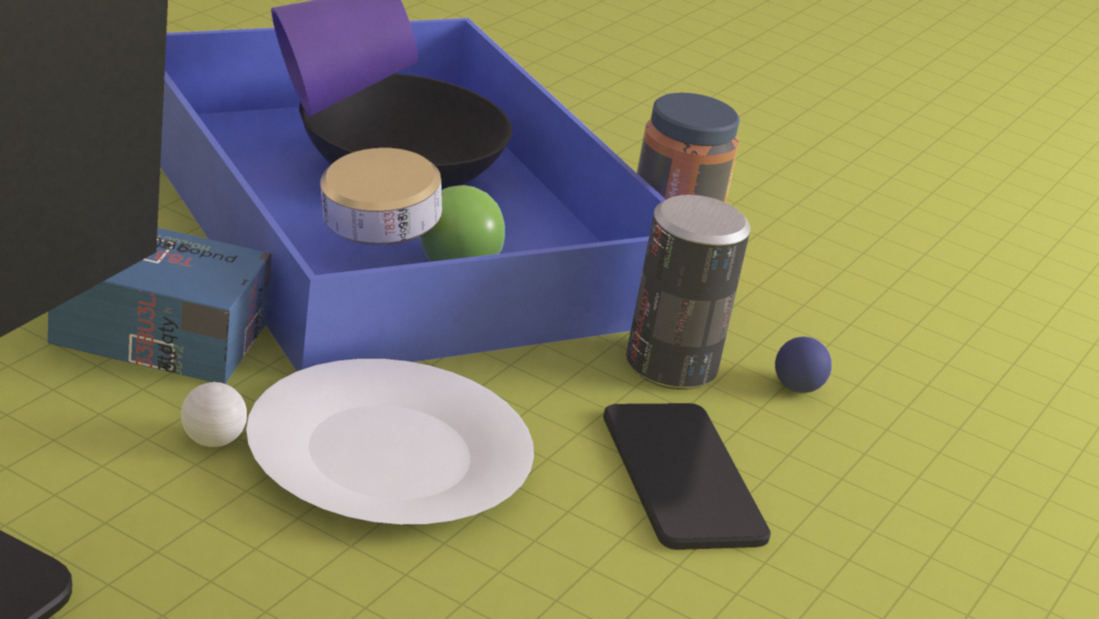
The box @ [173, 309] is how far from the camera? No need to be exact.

118 cm

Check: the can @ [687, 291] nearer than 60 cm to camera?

no

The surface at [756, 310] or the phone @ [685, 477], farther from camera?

the surface at [756, 310]

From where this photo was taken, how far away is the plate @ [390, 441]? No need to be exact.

117 cm

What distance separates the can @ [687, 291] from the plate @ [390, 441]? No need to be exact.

23 cm

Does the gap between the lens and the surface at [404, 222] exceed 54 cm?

yes

